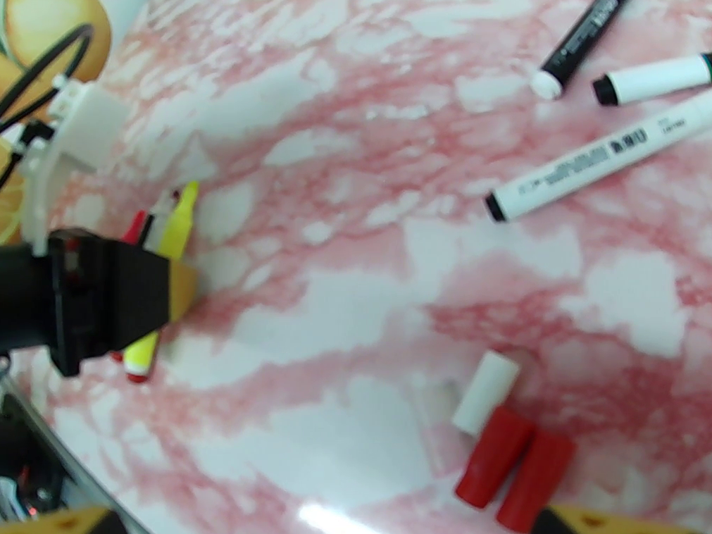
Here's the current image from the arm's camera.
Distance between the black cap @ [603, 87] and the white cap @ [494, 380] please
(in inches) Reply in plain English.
Roughly 5.5 inches.

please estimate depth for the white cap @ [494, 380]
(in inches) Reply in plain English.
I'd estimate 6.5 inches.

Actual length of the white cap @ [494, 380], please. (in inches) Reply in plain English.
Roughly 1.2 inches at its longest.

